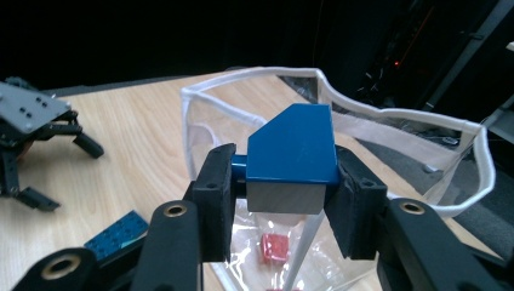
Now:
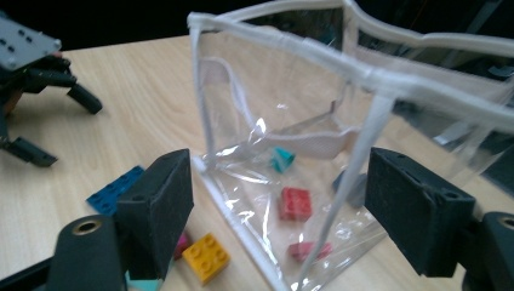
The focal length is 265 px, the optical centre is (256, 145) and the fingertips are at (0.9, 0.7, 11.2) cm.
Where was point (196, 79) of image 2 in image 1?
[186, 142]
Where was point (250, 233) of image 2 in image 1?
[232, 277]
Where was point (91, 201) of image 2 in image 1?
[88, 246]
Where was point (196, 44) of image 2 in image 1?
[186, 113]
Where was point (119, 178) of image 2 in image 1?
[115, 223]
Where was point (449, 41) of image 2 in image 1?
[404, 115]
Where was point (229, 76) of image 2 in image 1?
[213, 140]
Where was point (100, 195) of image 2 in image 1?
[96, 241]
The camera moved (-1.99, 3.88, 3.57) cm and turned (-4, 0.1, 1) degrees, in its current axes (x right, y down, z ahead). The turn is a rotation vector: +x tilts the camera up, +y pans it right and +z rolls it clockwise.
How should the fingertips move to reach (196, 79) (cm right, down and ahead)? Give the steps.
In image 1: (186, 142)
Lens distortion: small
Without the rotation = (186, 142) rotated by (4, -0.1, -1) degrees = (185, 125)
Shift in y = 125 - 79 = 46 px
Pixels from centre = 125 - 145 = -20 px
Depth = (focal length * move down - pixels from centre * move ahead) / shift = (265 * 3.88 - (-20) * 3.57) / 46 = (1028.2 - (-71.4)) / 46 = 1099.6 / 46 = 23.9 cm
Right of the camera = (x - centre x) * depth / focal length = (196 - 256) * 23.9 / 265 = -5.4 cm
Down from the camera = (y - centre y) * depth / focal length = (79 - 145) * 23.9 / 265 = -6.0 cm
From the fingertips = (right, down, depth) - fingertips = (-5.4, -6.0, 23.9) - (0.9, 0.7, 11.2) = (-6.3, -6.7, 12.7) cm
If I closed now, would that point be between the fingertips? no
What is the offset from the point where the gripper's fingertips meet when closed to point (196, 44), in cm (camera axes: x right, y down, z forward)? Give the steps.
In image 1: (186, 113)
Lens distortion: small
Without the rotation = (186, 113) rotated by (4, -0.1, -1) degrees = (184, 95)
Shift in y = 95 - 44 = 51 px
Pixels from centre = 95 - 145 = -50 px
Depth = (focal length * move down - pixels from centre * move ahead) / shift = (265 * 3.88 - (-50) * 3.57) / 51 = (1028.2 - (-178.5)) / 51 = 1206.7 / 51 = 23.7 cm
Right of the camera = (x - centre x) * depth / focal length = (196 - 256) * 23.7 / 265 = -5.4 cm
Down from the camera = (y - centre y) * depth / focal length = (44 - 145) * 23.7 / 265 = -9.0 cm
From the fingertips = (right, down, depth) - fingertips = (-5.4, -9.0, 23.7) - (0.9, 0.7, 11.2) = (-6.3, -9.7, 12.5) cm
If I closed now, would that point be between the fingertips? no
